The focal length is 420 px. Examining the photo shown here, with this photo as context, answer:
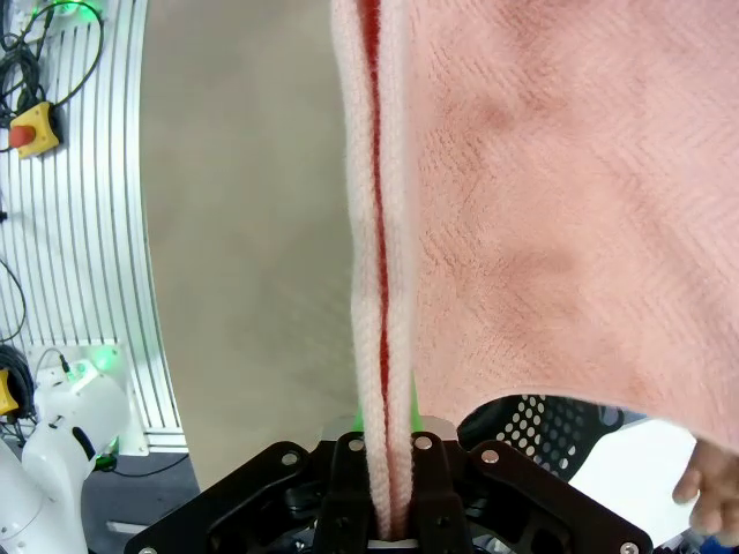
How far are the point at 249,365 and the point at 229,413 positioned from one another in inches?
3.49

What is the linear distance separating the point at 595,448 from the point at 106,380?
3.154 feet

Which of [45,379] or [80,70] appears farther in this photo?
[45,379]

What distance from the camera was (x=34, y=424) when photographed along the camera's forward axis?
25.31 inches

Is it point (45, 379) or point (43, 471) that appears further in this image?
point (45, 379)

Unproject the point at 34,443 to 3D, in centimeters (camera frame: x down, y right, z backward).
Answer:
(23.0, -49.0, -43.0)

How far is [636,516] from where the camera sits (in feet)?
2.75

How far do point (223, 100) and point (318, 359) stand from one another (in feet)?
1.22

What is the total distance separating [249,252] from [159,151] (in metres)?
0.18

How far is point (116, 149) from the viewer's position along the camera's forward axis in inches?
22.90

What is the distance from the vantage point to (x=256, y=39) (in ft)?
1.51

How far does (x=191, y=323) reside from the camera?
53.5 centimetres

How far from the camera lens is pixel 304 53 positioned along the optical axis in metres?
0.47

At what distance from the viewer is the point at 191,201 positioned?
498mm

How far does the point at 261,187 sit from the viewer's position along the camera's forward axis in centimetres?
50.9

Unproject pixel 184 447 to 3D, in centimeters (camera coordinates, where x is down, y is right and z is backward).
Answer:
(31.6, -36.6, -71.8)

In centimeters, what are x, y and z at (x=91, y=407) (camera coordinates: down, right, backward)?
(20.6, -46.9, -56.9)

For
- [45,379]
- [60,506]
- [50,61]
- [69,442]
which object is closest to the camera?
[60,506]

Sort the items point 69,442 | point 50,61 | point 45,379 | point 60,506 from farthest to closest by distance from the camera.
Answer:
point 45,379
point 50,61
point 69,442
point 60,506

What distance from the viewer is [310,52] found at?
47.6 centimetres

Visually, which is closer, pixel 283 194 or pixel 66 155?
pixel 283 194

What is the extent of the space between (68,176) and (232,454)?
0.55 metres

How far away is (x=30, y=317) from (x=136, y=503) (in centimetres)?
141.6
